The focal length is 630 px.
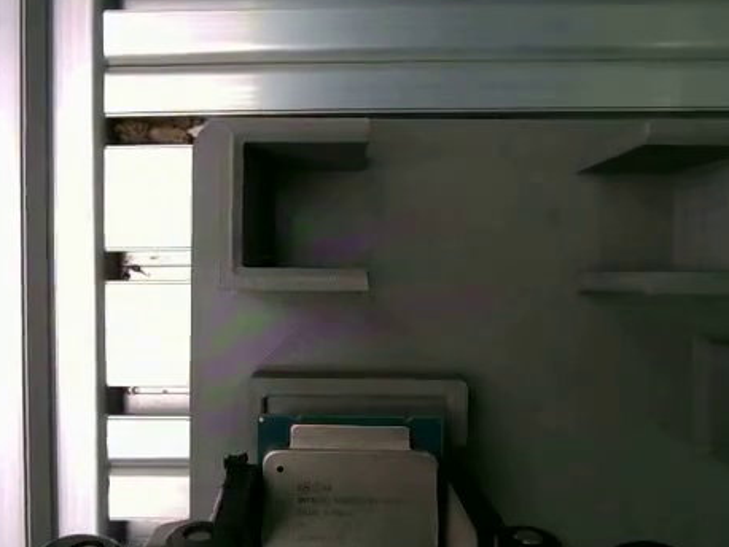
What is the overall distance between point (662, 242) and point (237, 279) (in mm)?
120

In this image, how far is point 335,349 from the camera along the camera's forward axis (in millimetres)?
177

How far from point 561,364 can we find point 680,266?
42mm

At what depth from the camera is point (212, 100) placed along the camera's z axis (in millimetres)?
182

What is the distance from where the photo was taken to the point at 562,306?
0.181 meters

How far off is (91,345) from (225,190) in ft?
0.250

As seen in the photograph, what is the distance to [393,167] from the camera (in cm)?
17.9

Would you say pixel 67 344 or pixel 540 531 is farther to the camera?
pixel 67 344

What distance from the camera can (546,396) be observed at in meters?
0.181

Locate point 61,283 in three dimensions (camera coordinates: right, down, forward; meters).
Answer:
(-0.090, 0.003, 0.180)

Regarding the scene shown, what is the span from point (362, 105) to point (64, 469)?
140mm

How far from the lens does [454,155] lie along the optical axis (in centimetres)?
17.9

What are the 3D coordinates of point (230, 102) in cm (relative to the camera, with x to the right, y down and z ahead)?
(-4.0, -5.0, 18.2)

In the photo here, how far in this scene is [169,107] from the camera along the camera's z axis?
18.2 centimetres

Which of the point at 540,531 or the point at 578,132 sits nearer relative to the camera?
the point at 540,531

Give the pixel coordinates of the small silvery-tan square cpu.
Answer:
(350, 527)

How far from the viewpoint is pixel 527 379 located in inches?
7.11

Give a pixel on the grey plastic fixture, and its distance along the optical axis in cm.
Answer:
[537,388], 18.1 cm
